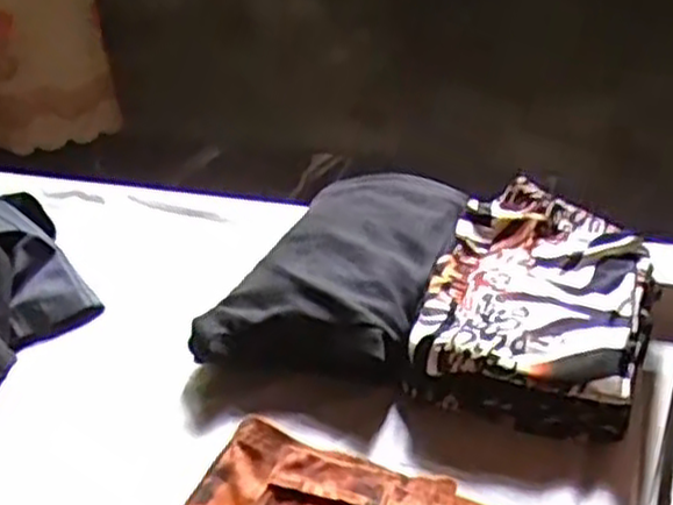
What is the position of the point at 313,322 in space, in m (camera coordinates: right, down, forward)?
(-0.018, 0.054, 0.655)

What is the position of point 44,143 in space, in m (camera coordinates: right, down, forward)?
(-0.807, -0.301, 2.344)

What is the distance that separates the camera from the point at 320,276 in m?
0.696

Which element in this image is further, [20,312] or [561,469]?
[20,312]

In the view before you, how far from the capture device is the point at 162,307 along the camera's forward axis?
3.466 feet

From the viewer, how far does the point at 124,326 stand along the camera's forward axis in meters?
1.072

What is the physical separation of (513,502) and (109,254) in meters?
0.649

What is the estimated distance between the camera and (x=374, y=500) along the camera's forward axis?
54.8cm

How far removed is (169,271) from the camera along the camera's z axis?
3.394 feet

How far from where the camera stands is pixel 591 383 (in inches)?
22.76

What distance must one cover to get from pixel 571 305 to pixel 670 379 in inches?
7.68

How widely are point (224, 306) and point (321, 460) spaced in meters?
0.178

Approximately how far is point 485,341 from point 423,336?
44 mm

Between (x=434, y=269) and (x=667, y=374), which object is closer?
(x=434, y=269)

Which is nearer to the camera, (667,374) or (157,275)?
(667,374)

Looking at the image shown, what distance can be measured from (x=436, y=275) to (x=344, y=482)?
0.676 feet

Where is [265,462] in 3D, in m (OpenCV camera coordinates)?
(-0.048, 0.141, 0.578)

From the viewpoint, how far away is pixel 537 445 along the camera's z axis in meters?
0.628

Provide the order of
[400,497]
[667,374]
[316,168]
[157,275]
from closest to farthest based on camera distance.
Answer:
[400,497], [667,374], [157,275], [316,168]

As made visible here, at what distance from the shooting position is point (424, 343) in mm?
610

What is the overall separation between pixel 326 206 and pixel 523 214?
0.609 ft

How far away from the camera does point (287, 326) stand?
0.670m

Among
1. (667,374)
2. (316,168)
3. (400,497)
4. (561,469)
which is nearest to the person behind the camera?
(400,497)
